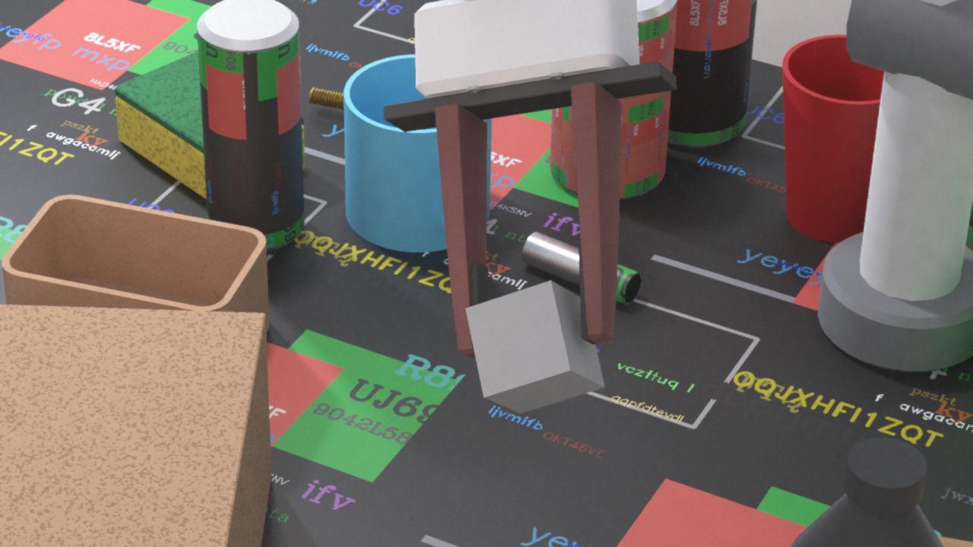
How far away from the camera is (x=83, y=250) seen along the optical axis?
1.35m

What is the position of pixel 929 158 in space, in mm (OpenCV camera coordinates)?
(218, -57, 1251)

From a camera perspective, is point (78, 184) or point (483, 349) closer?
point (483, 349)

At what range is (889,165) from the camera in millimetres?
1266

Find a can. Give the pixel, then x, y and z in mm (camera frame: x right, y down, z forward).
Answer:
(252, 117), at (-122, -82, 1330)

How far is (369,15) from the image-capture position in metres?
1.60

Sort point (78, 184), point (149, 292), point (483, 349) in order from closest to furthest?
point (483, 349) → point (149, 292) → point (78, 184)

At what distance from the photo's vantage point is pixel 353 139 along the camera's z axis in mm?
1369

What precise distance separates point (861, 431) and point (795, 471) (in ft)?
0.16

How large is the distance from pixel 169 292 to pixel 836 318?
1.150 feet

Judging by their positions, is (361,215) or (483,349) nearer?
(483,349)

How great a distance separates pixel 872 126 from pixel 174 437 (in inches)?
17.60

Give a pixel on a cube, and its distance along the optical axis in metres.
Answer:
(533,348), 0.927 metres

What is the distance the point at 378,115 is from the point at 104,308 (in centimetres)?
28.9

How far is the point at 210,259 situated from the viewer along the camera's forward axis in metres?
1.32

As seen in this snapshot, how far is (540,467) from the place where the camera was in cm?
124.3

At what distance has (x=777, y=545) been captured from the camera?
3.937ft

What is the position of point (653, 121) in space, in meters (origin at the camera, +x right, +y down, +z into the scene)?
(0.092, -0.084, 1.406)

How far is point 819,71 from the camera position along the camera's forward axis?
1.40m
